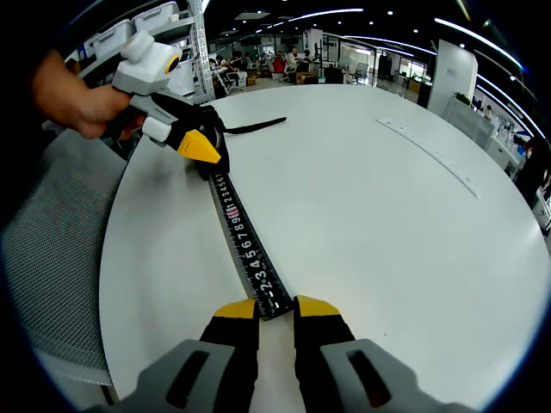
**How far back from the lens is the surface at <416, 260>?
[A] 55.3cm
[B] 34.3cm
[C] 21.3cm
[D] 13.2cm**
[D]

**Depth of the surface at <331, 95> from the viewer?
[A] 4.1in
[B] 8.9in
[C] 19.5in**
[C]

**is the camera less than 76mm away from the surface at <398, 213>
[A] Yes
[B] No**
[B]

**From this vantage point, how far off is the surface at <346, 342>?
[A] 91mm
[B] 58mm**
[B]

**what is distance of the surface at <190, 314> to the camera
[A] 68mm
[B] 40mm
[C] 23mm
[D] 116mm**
[D]

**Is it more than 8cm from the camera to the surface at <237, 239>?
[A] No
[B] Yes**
[B]

